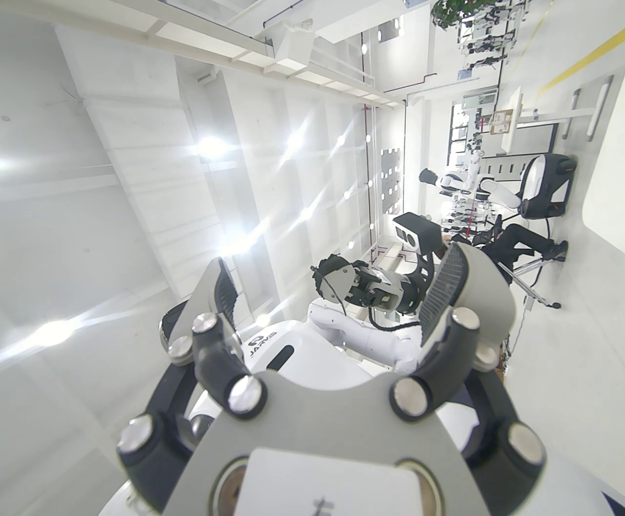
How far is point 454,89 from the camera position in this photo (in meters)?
5.725

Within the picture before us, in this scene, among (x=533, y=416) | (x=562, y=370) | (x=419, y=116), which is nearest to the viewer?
(x=562, y=370)

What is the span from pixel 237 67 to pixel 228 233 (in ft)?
10.013

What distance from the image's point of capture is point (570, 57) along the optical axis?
2.333 metres

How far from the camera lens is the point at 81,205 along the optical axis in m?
3.050

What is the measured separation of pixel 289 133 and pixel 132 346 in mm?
5084

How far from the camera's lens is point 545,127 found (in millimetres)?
2536

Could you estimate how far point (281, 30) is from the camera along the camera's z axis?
404.7 centimetres

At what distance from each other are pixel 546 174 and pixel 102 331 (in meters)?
6.140

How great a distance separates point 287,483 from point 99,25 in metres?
4.788

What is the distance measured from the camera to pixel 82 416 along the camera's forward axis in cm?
325.8

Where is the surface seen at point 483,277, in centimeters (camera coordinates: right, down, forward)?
(5.7, 1.4, 8.2)

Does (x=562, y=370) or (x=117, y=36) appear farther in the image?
(x=117, y=36)

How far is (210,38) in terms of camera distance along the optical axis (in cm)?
331.0

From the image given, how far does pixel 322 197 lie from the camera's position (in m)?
6.030

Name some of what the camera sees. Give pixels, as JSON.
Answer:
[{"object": "curved tie", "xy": [334, 292]}]

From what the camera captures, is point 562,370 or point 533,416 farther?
point 533,416

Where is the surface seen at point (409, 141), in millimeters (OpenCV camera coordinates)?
(2508, -3185, 6951)
